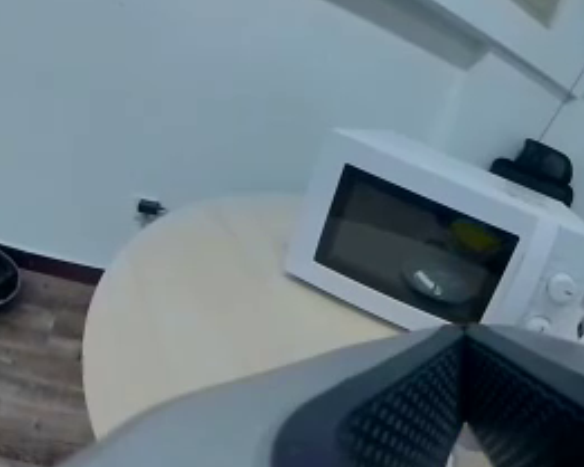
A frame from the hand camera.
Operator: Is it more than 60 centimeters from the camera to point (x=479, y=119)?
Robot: Yes.
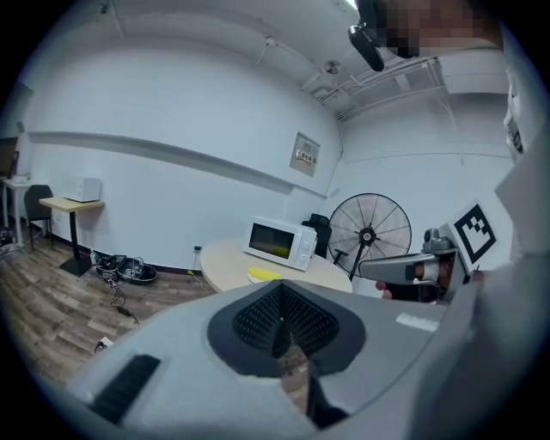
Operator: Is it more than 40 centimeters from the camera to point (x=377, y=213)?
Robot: Yes.
